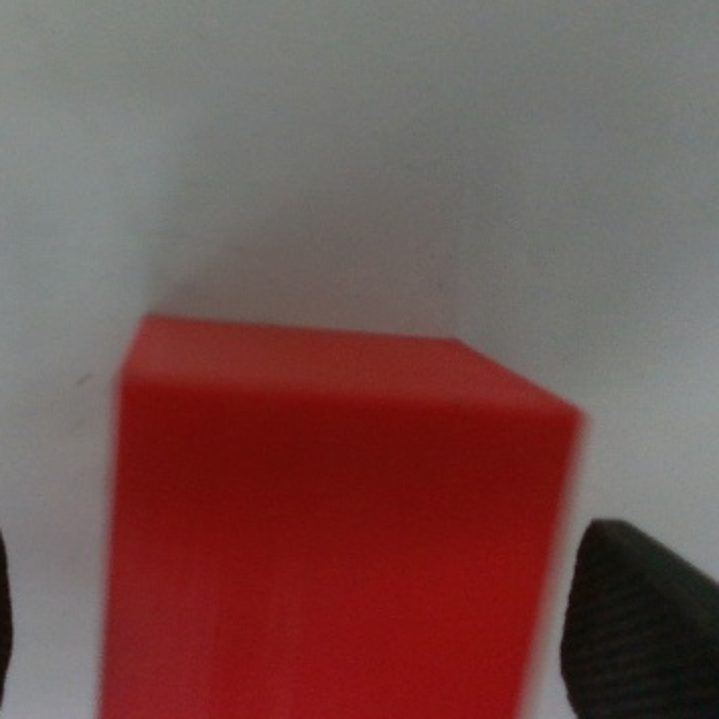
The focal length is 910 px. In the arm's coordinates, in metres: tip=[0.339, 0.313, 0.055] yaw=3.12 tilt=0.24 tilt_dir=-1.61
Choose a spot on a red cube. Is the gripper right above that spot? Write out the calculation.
Red cube: at (343, 458)
Spot straight below the gripper: (283, 593)
Error right in the picture ≈ 0.008 m
Error up in the picture ≈ 0.018 m
Picture right, in the arm's axes = (cos(yaw), sin(yaw)) = (cos(3.12), sin(3.12)) = (-1.000, 0.022)
Picture up, in the arm's axes = (-sin(yaw), cos(yaw)) = (-0.022, -1.000)
Move = error right · picture right + error up · picture up = 0.008 · (-1.000, 0.022) + 0.018 · (-0.022, -1.000) = (-0.008, -0.018) m
Target = tip + move = (0.339, 0.313) + (-0.008, -0.018) = (0.331, 0.295) m
Distance to move = √((-0.008)² + (-0.018)²) = 0.01970 m
Lined up (within 0.02 m)? 0.01970 < 0.02, so yes
